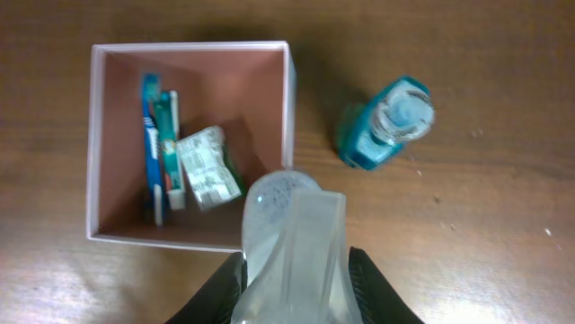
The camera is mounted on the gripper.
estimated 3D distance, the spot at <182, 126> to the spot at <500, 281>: 413mm
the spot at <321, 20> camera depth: 351mm
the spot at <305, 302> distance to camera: 83mm
